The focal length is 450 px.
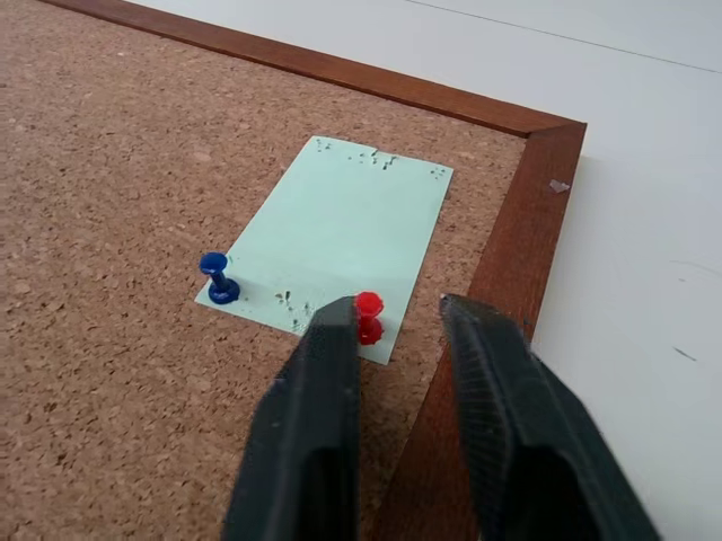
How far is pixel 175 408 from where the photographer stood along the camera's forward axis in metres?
0.092

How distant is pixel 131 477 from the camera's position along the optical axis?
83 mm

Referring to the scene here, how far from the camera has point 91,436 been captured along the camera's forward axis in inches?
3.45

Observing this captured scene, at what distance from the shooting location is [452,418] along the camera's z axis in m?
0.091

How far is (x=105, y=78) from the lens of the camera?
17.2 centimetres

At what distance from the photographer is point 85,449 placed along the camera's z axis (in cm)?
8.6

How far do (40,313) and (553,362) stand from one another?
127mm

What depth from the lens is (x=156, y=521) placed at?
3.11 inches

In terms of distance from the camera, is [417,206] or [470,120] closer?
[417,206]

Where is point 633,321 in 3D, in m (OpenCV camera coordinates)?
(0.077, 0.014, 0.122)

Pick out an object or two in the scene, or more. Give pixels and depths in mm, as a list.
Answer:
- blue pushpin (217, 278): 104 mm
- green note (344, 239): 123 mm
- red pushpin (369, 317): 100 mm

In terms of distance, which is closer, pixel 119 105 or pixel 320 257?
pixel 320 257

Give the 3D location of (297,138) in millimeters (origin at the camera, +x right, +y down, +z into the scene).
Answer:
(-20, -46, 152)

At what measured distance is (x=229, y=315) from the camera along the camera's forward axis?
0.107 m

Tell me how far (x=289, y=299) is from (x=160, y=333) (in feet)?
0.101

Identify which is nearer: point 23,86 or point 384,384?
point 384,384

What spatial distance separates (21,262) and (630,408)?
0.515 feet

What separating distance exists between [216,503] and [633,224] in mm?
147
